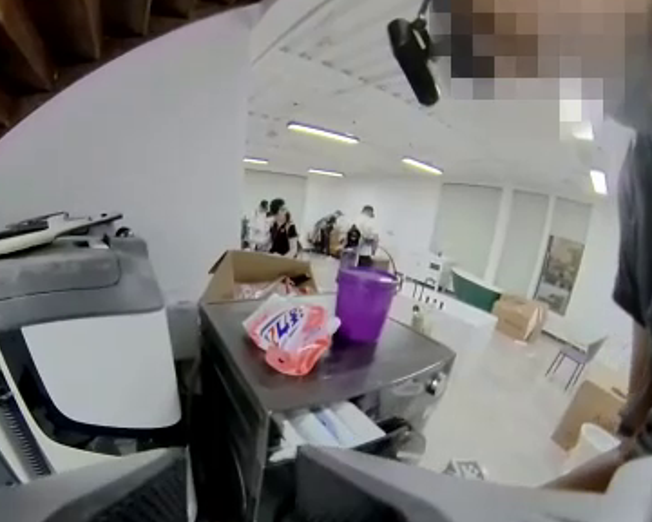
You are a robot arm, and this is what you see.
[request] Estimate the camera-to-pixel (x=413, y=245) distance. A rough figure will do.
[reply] around 659 centimetres
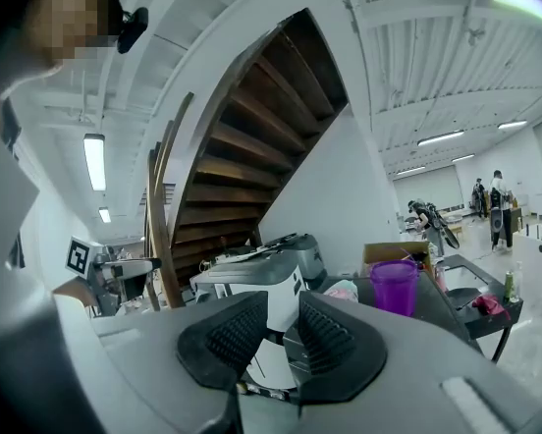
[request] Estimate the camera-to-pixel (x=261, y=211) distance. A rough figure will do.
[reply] around 215 centimetres
